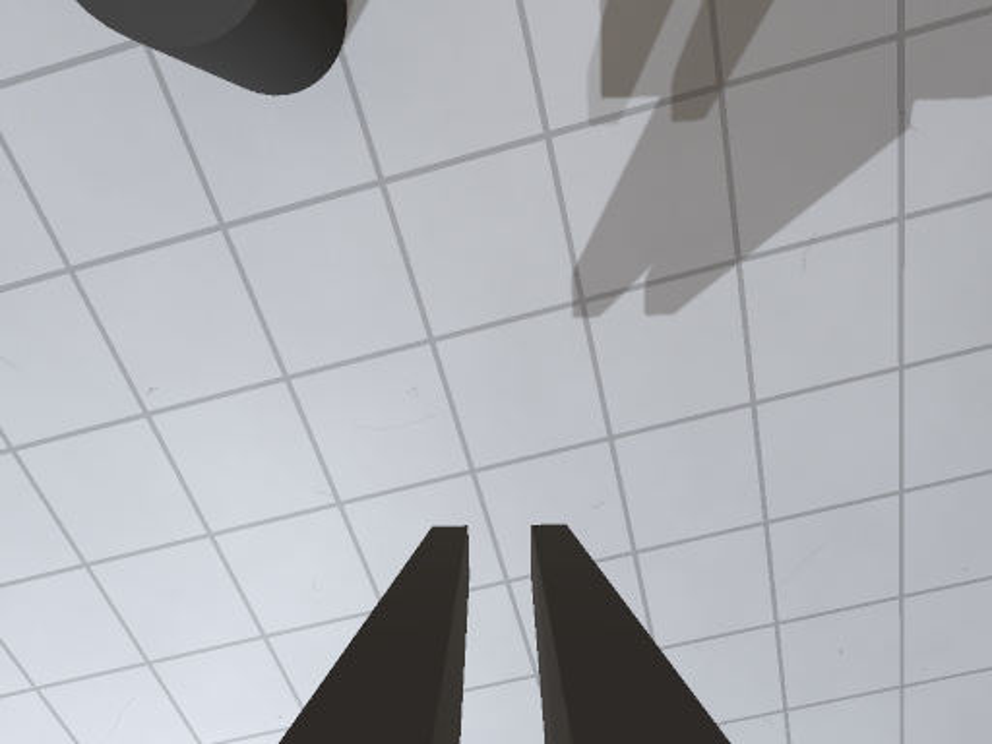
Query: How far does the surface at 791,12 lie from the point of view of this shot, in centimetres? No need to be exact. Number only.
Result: 13
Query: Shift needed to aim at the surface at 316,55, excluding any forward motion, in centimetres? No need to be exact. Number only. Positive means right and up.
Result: -4, 11
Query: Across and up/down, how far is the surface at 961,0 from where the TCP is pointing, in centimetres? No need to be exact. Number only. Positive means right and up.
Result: 11, 12
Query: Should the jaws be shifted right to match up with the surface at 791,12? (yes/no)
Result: Yes
